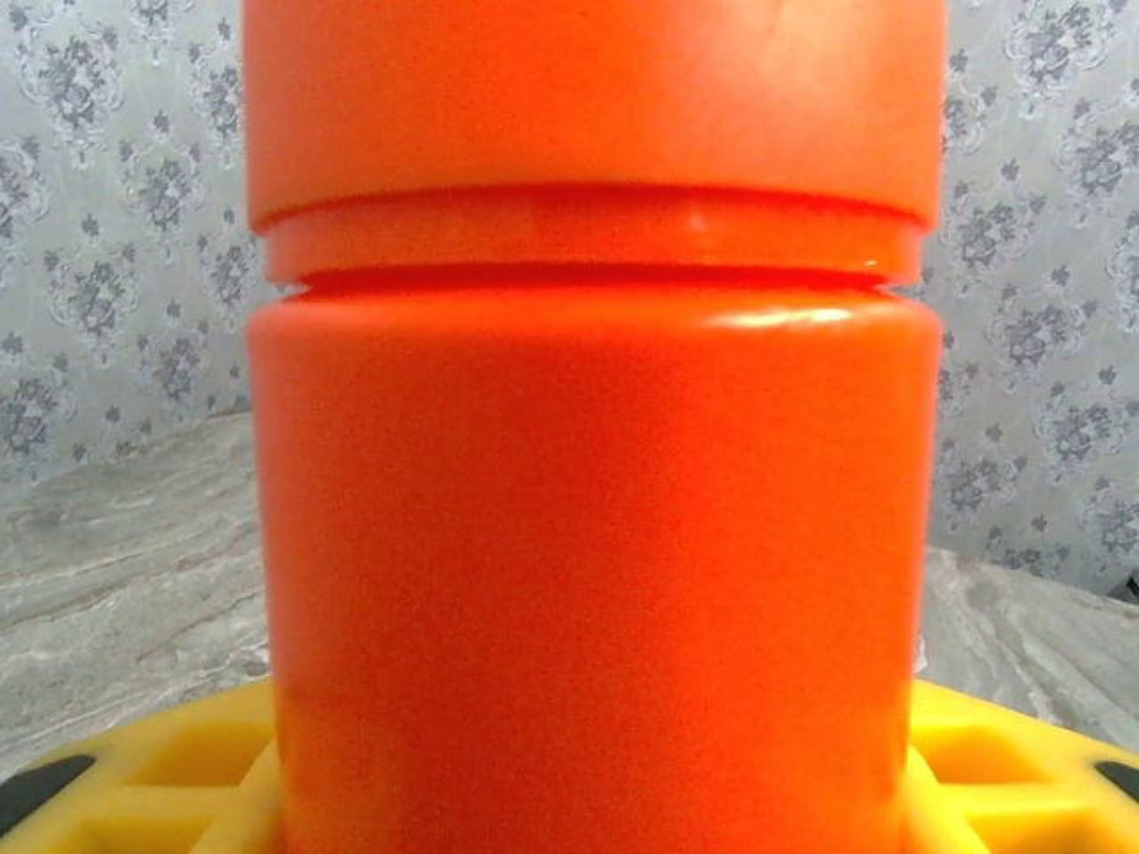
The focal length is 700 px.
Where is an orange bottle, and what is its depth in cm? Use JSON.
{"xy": [595, 383], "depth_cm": 4.3}
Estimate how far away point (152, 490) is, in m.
0.435
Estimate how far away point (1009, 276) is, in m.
0.525
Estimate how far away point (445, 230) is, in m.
0.045
